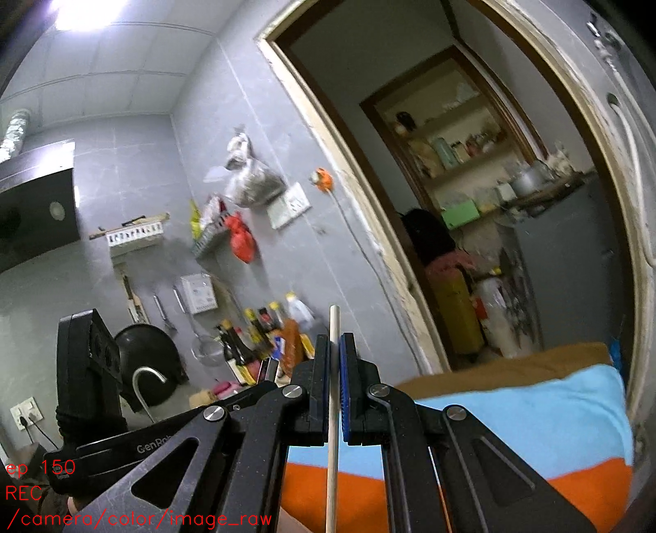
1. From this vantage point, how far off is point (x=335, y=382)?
10.5 cm
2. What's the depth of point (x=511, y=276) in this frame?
121.3 cm
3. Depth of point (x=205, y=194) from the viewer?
104.4 cm
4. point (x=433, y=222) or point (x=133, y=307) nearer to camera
Point (x=133, y=307)
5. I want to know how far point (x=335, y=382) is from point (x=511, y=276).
154.3 cm
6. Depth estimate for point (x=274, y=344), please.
92.2 cm
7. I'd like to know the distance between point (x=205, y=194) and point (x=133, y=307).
60.8 cm
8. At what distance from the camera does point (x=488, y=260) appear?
148.9 cm
